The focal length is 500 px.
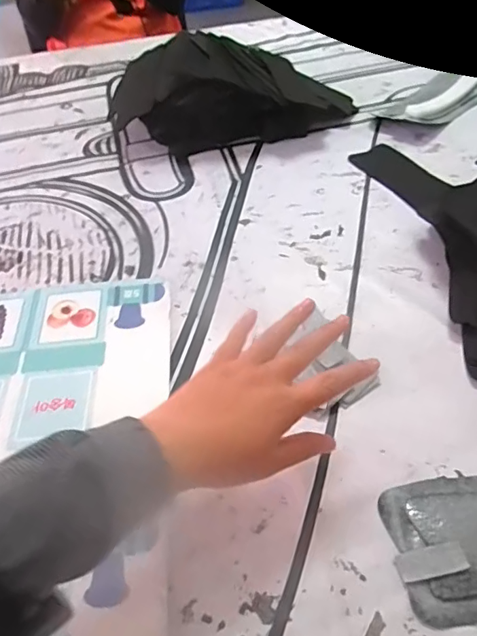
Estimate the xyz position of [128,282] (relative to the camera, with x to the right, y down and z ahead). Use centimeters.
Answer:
(-12.6, -4.1, 57.4)

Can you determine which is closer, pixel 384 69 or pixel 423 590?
pixel 423 590

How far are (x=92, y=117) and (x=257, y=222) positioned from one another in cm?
43.0

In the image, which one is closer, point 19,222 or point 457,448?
point 457,448

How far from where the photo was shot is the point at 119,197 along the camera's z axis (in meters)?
0.685

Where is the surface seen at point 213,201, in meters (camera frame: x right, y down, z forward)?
(-0.034, -0.155, 0.666)

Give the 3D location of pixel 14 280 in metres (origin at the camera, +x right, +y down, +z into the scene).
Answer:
(-0.262, -0.043, 0.585)

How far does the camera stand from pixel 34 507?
0.853 ft

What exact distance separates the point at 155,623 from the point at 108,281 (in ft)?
1.156

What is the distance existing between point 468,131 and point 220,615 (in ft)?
2.372

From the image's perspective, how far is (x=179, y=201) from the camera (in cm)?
67.6

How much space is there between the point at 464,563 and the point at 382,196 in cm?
45.3

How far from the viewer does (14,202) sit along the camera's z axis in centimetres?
69.4

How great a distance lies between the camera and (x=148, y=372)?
0.486 m

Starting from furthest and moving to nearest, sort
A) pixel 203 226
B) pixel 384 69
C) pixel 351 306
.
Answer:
pixel 384 69 > pixel 203 226 > pixel 351 306

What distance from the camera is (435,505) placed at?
1.264 ft

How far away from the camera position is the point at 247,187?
68.4 centimetres

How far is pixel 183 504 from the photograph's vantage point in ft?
1.300

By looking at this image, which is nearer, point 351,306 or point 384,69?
point 351,306

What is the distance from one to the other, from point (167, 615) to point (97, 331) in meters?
0.279

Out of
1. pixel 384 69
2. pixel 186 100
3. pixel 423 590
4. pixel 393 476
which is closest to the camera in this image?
pixel 423 590

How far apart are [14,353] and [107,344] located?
0.095 meters

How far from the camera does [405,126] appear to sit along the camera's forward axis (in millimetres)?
766
